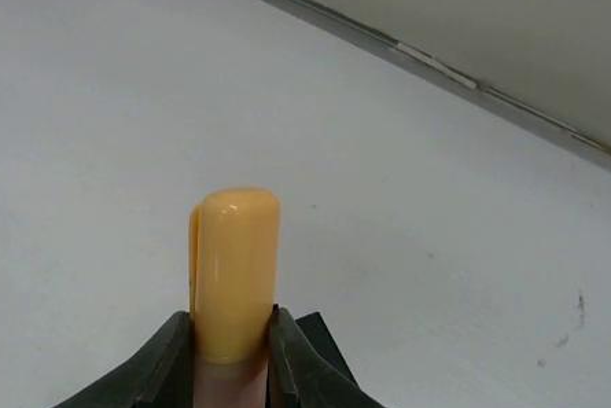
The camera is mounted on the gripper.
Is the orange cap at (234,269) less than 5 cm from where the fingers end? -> yes
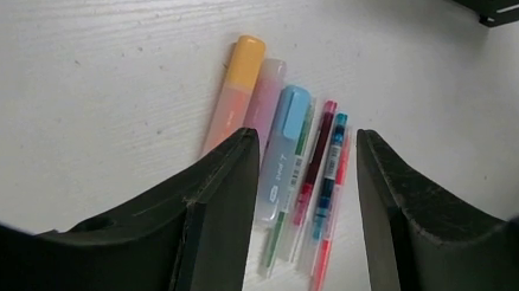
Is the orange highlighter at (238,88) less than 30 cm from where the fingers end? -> yes
